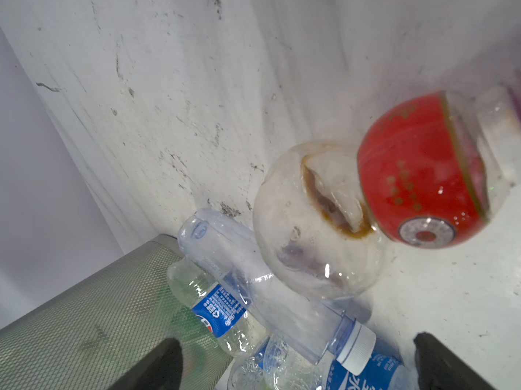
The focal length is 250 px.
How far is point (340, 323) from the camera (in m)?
0.178
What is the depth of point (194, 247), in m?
0.216
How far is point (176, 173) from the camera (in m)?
0.267
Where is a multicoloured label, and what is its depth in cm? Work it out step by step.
Location: (219, 311)
Endpoints: (205, 297), (232, 325)
Size in pixels = √((232 - 205)² + (325 - 297)²) = 39 px
Actual size ≈ 4.1 cm
Distance from the camera = focal length · actual size / size in pixels = 250 · 4.1 / 39 = 26.3 cm
